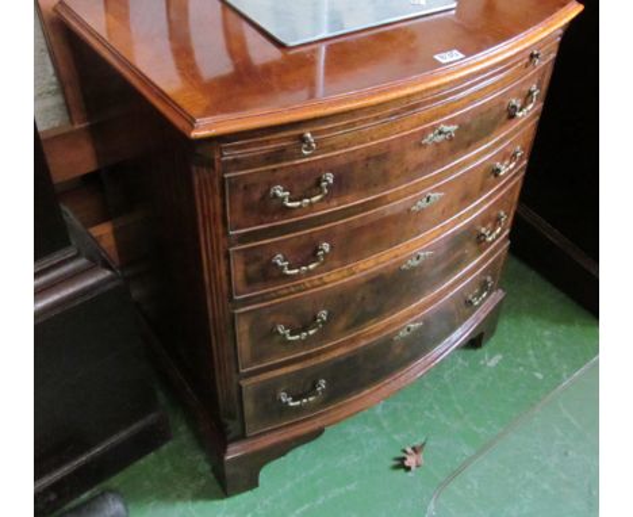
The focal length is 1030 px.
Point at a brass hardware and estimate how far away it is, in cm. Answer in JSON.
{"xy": [306, 200], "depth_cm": 154.3}
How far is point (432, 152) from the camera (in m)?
1.64
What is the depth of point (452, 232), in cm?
182.5
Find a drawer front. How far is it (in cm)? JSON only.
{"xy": [372, 117], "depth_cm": 150.7}
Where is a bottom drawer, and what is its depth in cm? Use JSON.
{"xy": [367, 359], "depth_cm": 190.2}
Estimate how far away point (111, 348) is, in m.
1.81
